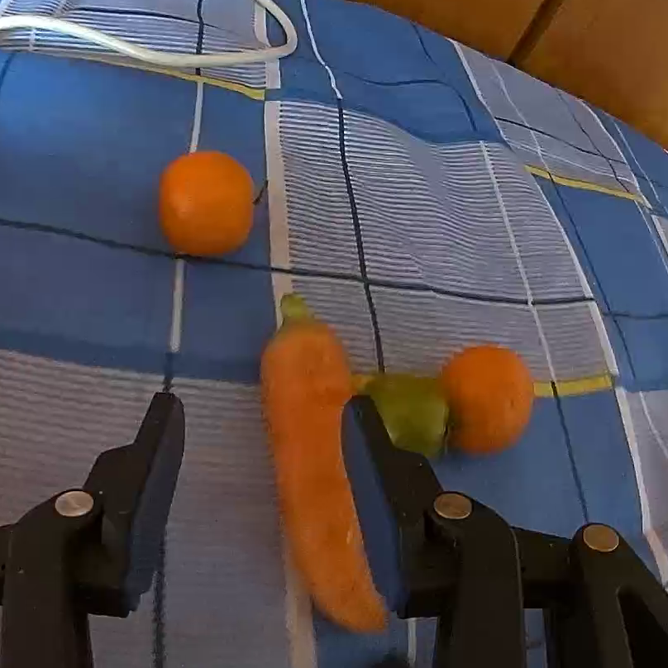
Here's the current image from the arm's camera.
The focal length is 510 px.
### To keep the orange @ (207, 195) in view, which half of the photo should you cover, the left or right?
Right.

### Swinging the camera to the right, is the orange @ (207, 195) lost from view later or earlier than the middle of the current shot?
Earlier.

